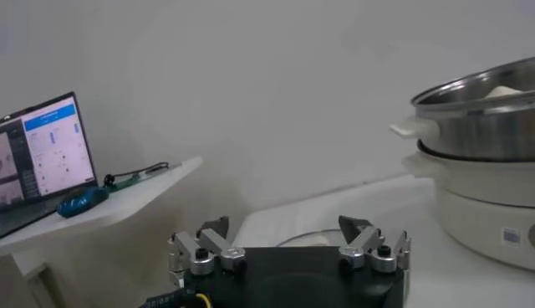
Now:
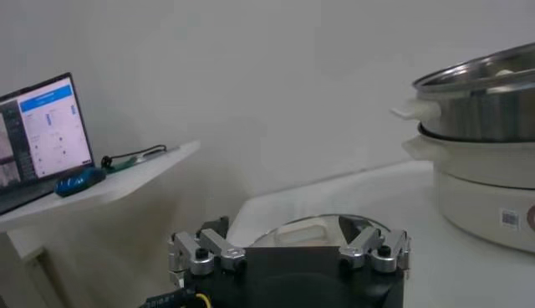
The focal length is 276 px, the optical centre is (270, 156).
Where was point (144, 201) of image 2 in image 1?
[146, 216]
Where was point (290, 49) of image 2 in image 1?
[289, 65]
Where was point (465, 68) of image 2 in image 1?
[462, 83]
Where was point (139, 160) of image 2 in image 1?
[141, 177]
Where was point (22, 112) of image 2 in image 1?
[27, 131]
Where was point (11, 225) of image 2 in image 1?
[14, 248]
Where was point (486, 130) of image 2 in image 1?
[485, 149]
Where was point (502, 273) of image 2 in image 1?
[507, 292]
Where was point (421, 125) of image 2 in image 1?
[421, 141]
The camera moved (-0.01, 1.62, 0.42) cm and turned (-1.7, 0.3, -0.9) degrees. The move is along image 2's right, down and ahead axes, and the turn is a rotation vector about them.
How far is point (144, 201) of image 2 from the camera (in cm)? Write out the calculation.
Match in image 1: (146, 216)
Lens distortion: small
Corrected for the turn = (146, 216) rotated by (1.7, -0.3, 0.9) degrees = (144, 206)
Parallax in y = 206 - 201 = 5 px, too small to triangulate
Depth by eye: about 90.2 cm
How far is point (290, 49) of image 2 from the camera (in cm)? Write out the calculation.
Match in image 1: (289, 65)
Lens distortion: small
Corrected for the turn = (289, 65) rotated by (1.7, -0.3, 0.9) degrees = (289, 56)
Parallax in y = 56 - 49 = 7 px, too small to triangulate
Depth by eye: about 69.9 cm
